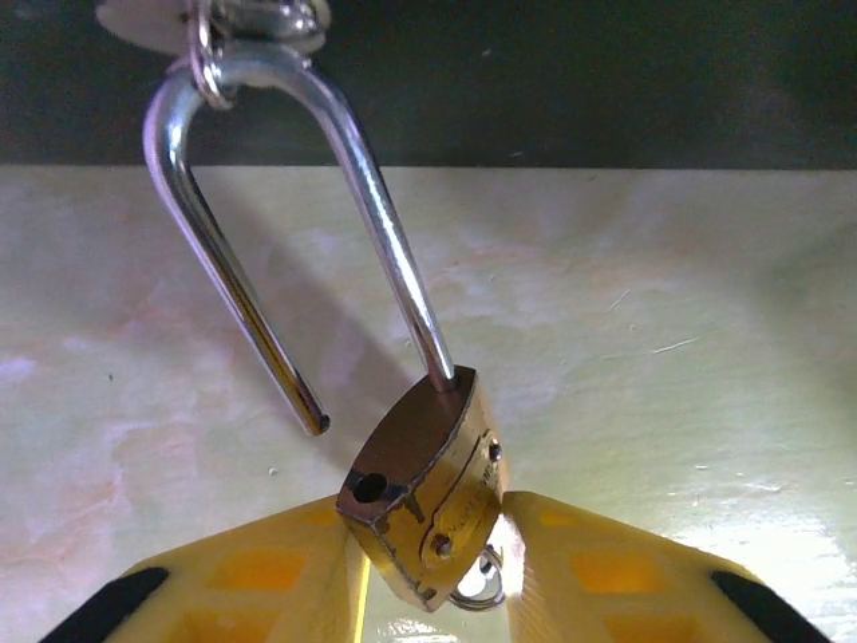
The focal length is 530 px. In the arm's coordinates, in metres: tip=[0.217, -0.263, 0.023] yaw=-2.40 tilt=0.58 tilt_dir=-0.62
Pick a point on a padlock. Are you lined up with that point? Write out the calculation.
Padlock: pixel (421, 494)
Spot straight below the gripper: (434, 485)
Error right in the image ≈ 0.001 m
Error up in the image ≈ 0.004 m
Image right, in the arm's axes = (cos(yaw), sin(yaw)) = (cos(-2.40), sin(-2.40)) = (-0.737, -0.675)
Image up, in the arm's axes = (-sin(yaw), cos(yaw)) = (0.675, -0.737)
Move = error right × image right + error up × image up = 0.001 × (-0.737, -0.675) + 0.004 × (0.675, -0.737) = (0.002, -0.004) m
New position = tip + move = (0.217, -0.263) + (0.002, -0.004) = (0.219, -0.267) m
Distance to move = √(0.002² + (-0.004)²) = 0.004 m
Lined up (within 0.02 m)? 0.004 < 0.02, so yes
